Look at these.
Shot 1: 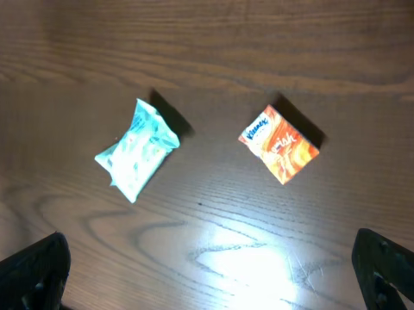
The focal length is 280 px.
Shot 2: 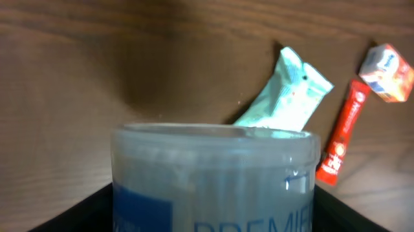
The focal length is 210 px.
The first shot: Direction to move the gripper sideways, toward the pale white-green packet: left.
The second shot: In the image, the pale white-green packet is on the right.
